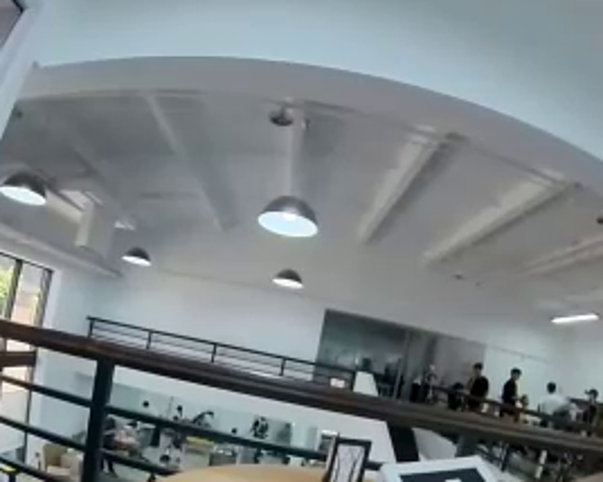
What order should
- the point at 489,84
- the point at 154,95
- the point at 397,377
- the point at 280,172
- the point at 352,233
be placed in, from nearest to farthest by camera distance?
1. the point at 489,84
2. the point at 154,95
3. the point at 280,172
4. the point at 397,377
5. the point at 352,233

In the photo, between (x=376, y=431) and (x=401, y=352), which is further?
(x=401, y=352)

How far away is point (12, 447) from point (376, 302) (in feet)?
22.06

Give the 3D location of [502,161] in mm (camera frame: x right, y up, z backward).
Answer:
(2182, 964, -3688)

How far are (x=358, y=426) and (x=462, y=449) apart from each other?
144.30 inches

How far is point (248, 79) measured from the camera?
52.22 inches

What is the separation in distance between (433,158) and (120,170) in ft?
13.32

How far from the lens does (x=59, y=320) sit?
4905 mm

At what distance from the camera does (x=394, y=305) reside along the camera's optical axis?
227.00 inches

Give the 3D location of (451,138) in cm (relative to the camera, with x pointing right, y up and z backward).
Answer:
(152.5, 109.8, -357.1)

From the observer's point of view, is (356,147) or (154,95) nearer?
(154,95)

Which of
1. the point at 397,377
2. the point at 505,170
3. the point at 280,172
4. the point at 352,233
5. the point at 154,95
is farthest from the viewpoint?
the point at 352,233

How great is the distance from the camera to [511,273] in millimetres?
5565

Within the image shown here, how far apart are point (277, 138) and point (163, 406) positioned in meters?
4.39

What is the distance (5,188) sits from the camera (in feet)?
8.47

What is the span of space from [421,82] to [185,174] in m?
4.08

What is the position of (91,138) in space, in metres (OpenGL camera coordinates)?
(-2.530, 1.428, -3.910)

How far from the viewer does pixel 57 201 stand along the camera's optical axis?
3.95 meters

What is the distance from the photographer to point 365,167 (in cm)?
440.2

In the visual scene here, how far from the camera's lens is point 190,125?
148.81 inches

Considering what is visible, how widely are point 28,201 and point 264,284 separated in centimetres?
379.7

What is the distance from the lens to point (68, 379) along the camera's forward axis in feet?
15.49

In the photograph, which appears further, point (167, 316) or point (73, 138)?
point (167, 316)
